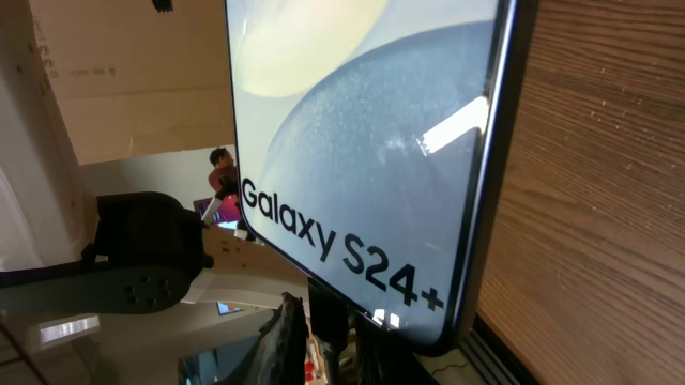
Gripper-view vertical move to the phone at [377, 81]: up
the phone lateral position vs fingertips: right: 0.7cm
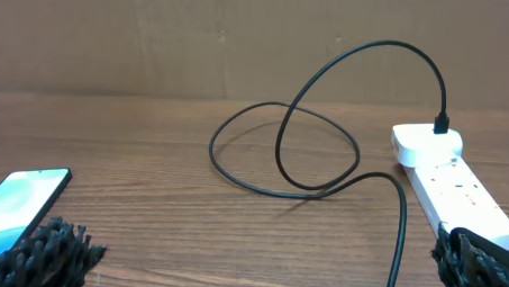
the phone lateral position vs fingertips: left: 27.1cm
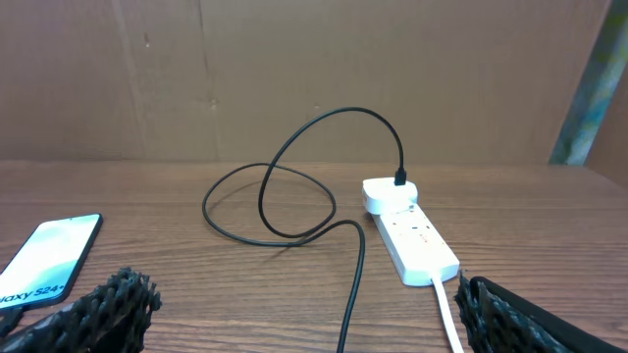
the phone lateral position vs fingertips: left: 29.0cm
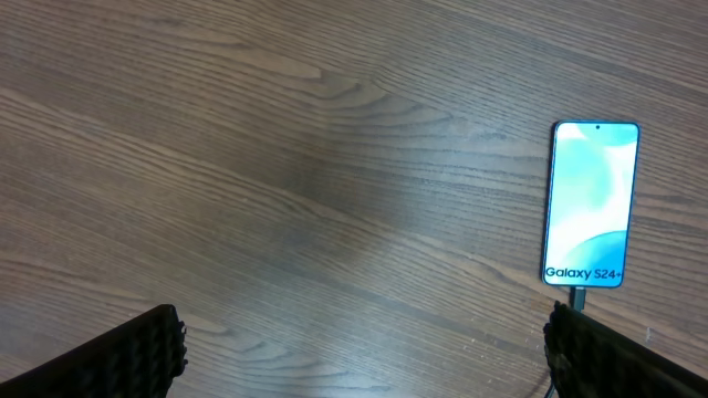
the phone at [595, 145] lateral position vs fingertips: right: 22.2cm
